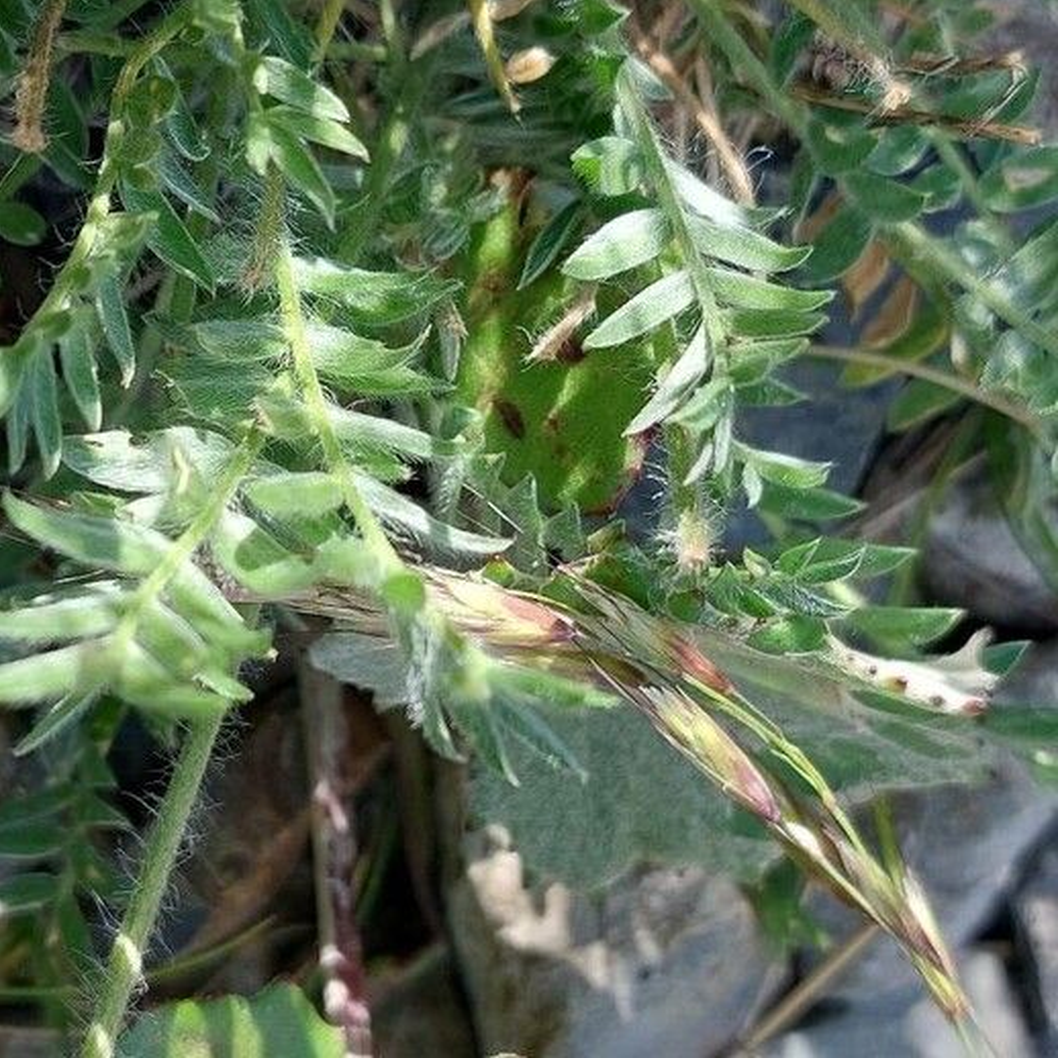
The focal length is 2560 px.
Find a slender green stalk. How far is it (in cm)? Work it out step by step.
Pixel: (313, 380)
Endpoints: (268, 176), (387, 572)
Size in pixels = sqrt((387 - 268)^2 + (572 - 176)^2) = 413 px
Physical size ≈ 3.0 cm
Depth = focal length * physical size / size in pixels = 2560 * 3.0 / 413 = 18.6 cm
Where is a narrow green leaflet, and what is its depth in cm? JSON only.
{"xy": [646, 311], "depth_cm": 20.0}
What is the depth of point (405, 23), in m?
0.236
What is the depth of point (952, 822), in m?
0.292
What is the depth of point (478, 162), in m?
0.230
